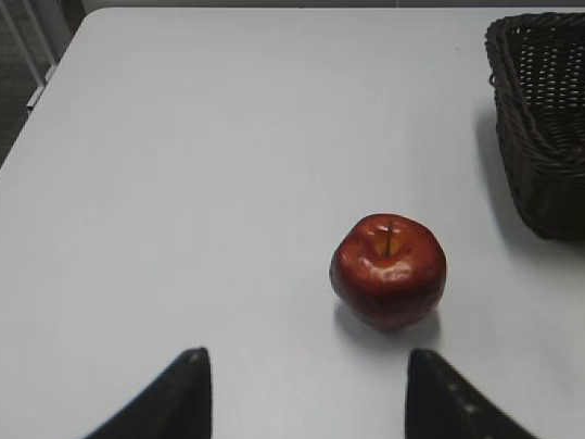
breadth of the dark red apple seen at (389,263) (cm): 7.3
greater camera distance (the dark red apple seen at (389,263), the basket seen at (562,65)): basket
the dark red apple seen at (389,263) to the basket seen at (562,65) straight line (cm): 29.0
